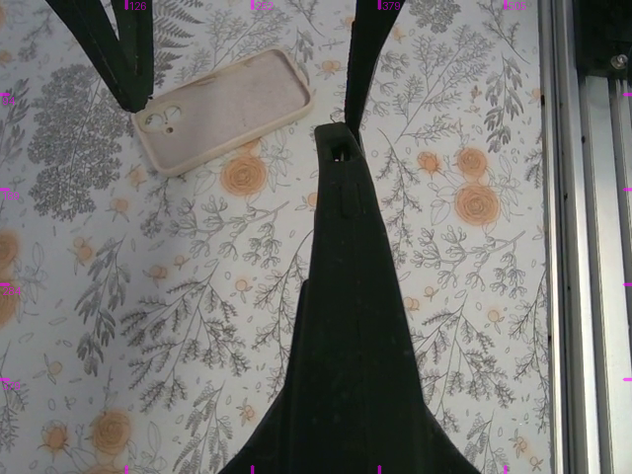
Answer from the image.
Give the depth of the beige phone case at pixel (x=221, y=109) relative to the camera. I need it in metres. 0.39 metres
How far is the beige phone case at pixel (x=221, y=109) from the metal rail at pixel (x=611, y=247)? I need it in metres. 0.36 metres
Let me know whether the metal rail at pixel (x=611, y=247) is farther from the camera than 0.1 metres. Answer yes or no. yes
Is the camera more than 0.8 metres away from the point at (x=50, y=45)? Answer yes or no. no
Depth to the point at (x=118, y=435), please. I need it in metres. 0.31 metres
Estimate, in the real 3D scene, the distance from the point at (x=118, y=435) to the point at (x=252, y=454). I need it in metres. 0.31 metres
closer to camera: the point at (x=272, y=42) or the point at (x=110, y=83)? the point at (x=110, y=83)
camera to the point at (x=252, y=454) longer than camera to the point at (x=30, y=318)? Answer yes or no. no
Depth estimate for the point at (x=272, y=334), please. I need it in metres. 0.33 metres
